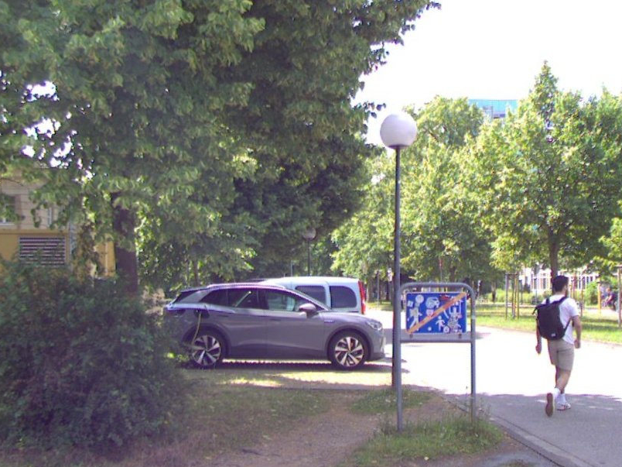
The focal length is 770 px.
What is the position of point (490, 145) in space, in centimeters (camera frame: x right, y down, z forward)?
(608, -283, 2642)

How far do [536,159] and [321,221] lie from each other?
25.7 ft

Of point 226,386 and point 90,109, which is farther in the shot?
point 226,386

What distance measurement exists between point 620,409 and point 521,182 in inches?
637

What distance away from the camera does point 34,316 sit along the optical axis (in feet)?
22.3

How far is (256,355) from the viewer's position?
14.7 metres

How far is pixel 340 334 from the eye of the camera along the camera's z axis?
48.4 feet

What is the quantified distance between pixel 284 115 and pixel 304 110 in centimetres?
65

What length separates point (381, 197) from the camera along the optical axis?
6350 centimetres

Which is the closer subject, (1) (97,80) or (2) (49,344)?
(1) (97,80)

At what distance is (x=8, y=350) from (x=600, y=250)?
25768 millimetres

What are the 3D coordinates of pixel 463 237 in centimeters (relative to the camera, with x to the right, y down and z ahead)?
(759, 20, 3864)

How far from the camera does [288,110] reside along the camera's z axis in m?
7.53

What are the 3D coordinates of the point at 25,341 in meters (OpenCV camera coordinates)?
(-2.38, 0.87, 6.31)

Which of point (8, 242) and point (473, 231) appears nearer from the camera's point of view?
point (8, 242)

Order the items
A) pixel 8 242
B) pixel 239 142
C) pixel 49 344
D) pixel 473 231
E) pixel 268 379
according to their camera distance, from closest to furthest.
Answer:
pixel 49 344
pixel 239 142
pixel 268 379
pixel 8 242
pixel 473 231

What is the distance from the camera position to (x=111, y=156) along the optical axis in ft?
20.3

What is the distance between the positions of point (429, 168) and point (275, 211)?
15536mm

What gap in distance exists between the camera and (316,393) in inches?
438

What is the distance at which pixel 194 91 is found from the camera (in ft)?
22.0

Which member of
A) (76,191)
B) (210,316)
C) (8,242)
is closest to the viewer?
(76,191)

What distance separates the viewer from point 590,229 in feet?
90.3

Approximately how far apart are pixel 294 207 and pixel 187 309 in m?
13.9
